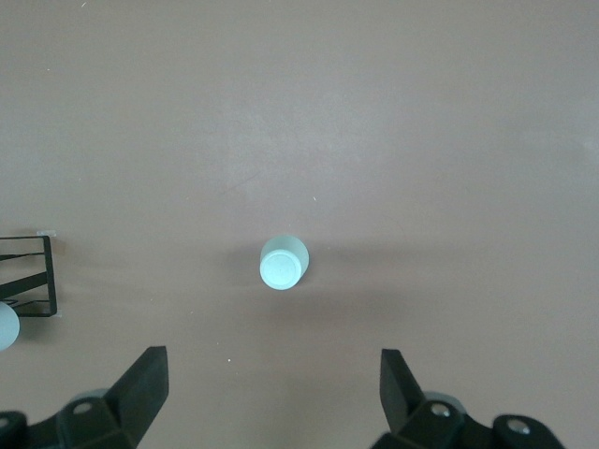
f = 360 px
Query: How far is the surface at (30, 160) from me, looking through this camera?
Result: 567 millimetres.
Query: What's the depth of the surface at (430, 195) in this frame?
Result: 560 millimetres.
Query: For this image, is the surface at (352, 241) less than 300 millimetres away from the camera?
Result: Nope.
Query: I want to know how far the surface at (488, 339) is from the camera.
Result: 583 millimetres.
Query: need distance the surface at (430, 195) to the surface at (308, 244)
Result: 205 millimetres.
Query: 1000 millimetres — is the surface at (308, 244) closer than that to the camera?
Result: Yep.
